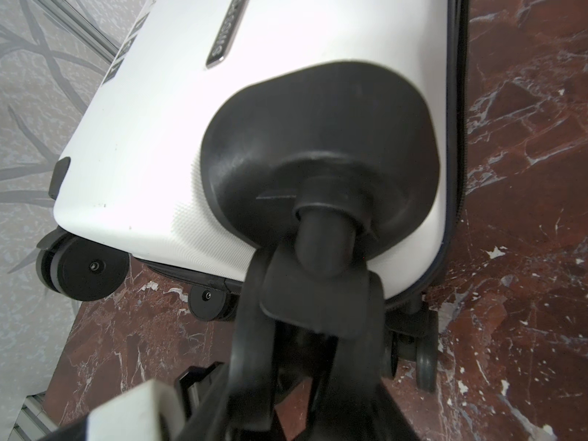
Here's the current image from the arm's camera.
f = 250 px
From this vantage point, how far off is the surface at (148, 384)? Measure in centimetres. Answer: Around 8.7 centimetres
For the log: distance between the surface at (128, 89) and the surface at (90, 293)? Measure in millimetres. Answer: Around 165 millimetres
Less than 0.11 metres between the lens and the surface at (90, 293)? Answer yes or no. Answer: No
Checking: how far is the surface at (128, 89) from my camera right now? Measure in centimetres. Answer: Around 18.3 centimetres
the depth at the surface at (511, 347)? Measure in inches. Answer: Around 7.8 inches
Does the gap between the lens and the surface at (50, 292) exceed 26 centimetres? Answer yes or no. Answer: Yes
